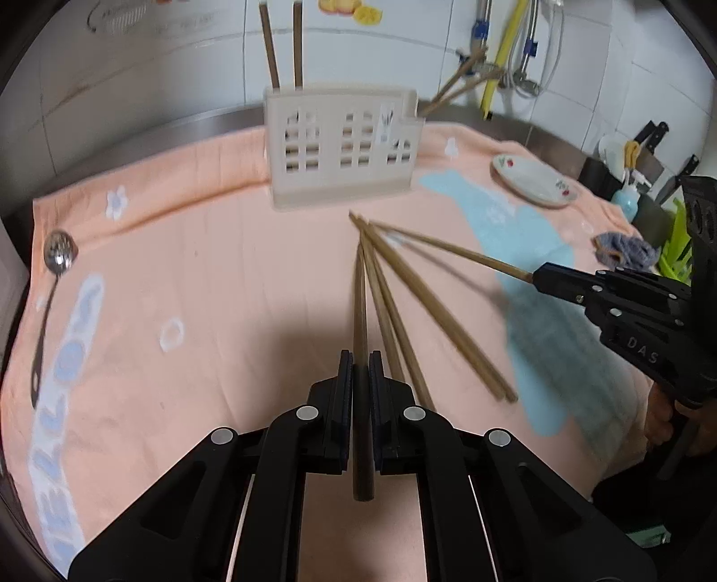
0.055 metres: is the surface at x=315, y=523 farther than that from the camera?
Yes

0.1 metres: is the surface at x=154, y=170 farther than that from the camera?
Yes

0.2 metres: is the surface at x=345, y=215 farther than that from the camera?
Yes

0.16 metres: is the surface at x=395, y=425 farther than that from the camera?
No

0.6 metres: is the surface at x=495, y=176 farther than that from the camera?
No

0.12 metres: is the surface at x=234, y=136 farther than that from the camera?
Yes

